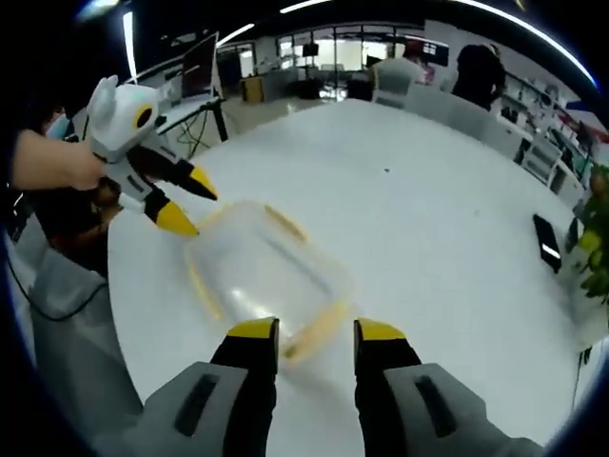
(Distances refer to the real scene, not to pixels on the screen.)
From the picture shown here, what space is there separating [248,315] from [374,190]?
0.930 ft

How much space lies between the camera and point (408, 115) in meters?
0.700

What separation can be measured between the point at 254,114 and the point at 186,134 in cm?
316.5

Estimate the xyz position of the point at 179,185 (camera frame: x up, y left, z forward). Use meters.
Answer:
(0.057, 0.163, 0.203)

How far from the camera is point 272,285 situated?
23.6 centimetres

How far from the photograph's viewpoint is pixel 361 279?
233 millimetres

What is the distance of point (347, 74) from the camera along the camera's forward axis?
382.5cm

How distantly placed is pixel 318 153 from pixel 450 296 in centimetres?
39.5

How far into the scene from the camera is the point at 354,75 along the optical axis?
3.443m

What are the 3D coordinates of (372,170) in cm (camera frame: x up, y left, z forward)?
(12.4, -12.3, 38.9)

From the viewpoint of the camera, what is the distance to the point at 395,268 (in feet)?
0.787

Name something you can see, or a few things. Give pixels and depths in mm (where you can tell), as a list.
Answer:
- yellow latch (314, 335): 192 mm
- container (266, 271): 248 mm
- black phone (548, 244)

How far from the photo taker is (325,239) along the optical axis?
0.278 metres

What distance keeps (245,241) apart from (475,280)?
341mm

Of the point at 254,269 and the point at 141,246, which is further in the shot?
the point at 141,246

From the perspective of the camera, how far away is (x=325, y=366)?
170 mm

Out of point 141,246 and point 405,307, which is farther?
point 141,246

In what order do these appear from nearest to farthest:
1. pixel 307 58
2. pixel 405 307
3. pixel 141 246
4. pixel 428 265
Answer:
pixel 405 307 < pixel 428 265 < pixel 141 246 < pixel 307 58
